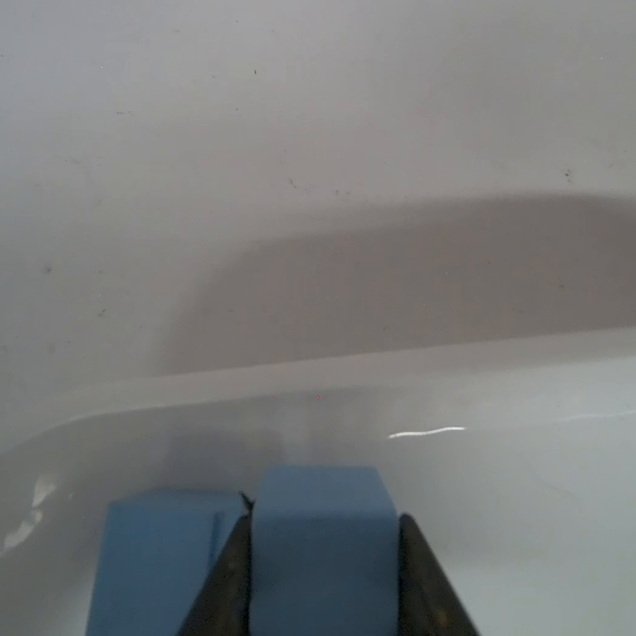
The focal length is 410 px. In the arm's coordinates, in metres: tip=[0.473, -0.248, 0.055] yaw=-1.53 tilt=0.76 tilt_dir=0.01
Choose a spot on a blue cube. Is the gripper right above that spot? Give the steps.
Blue cube: pixel (323, 577)
Spot straight below the gripper: (322, 533)
Offset right in the image ≈ 0.000 m
Offset up in the image ≈ -0.005 m
Image right, in the arm's axes = (cos(yaw), sin(yaw)) = (cos(-1.53), sin(-1.53)) = (0.041, -0.999)
Image up, in the arm's axes = (-sin(yaw), cos(yaw)) = (0.999, 0.041)
Move = offset right × image right + offset up × image up = 0.000 × (0.041, -0.999) + (-0.005) × (0.999, 0.041) = (-0.005, 0.000) m
Goal = tip + move = (0.473, -0.248) + (-0.005, 0.000) = (0.468, -0.248) m
Distance to move = √((-0.005)² + 0.000²) = 0.005 m
Lined up (within 0.02 m)? 0.005 < 0.02, so yes
